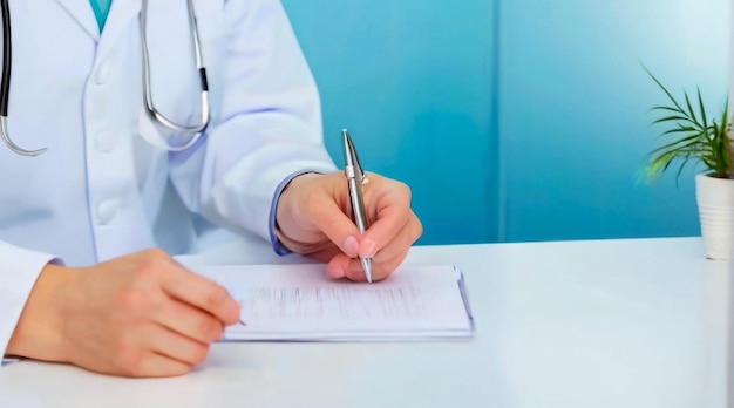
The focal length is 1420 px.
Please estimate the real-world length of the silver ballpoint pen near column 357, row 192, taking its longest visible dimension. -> 14 cm.
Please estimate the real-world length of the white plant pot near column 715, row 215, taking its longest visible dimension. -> 8 cm.
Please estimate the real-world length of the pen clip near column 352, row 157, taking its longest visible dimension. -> 5 cm.
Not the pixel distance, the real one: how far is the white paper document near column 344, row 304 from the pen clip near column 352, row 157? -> 15 cm.
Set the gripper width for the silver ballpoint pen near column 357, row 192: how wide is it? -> 1 cm.
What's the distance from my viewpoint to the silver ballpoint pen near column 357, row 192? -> 129 cm.
